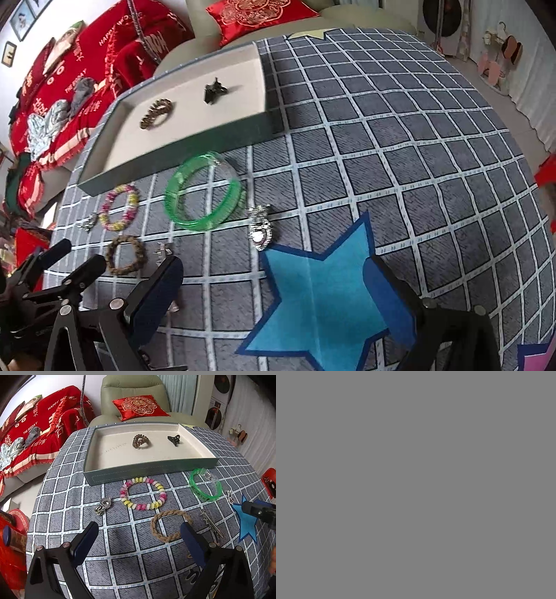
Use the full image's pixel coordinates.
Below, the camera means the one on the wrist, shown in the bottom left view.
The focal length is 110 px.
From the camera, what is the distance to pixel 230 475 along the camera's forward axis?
8.28 inches

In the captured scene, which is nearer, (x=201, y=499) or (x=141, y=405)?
(x=201, y=499)

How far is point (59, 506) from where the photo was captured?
0.154m

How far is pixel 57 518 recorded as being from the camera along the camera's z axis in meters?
0.141

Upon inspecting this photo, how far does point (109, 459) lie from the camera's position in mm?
216

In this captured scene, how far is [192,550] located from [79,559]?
0.094 m

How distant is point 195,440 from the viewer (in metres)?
0.257

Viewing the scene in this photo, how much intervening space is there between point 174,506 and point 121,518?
0.083 metres

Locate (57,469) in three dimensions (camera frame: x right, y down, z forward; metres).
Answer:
(-0.207, -0.060, 0.204)

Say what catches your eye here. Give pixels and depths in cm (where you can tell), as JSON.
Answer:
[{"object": "pink-and-yellow bead bracelet", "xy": [143, 495]}, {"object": "silver heart charm", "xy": [103, 506], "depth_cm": 15.4}, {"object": "red blanket", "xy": [43, 415]}, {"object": "brown coil hair tie", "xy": [140, 440]}, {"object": "braided tan ring", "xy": [170, 526]}, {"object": "green bangle", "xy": [205, 485]}]

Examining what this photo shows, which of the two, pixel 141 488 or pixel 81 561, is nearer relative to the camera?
pixel 81 561

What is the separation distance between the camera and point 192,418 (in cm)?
69.8

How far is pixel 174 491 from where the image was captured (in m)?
0.176

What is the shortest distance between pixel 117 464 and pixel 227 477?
0.908ft

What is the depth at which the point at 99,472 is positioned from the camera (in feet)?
0.517

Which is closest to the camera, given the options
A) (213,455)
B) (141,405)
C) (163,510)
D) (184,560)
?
(184,560)

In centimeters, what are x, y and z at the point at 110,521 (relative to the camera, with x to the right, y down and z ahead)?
(-4.1, 4.0, 14.4)

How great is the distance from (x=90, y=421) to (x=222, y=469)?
131.7 cm
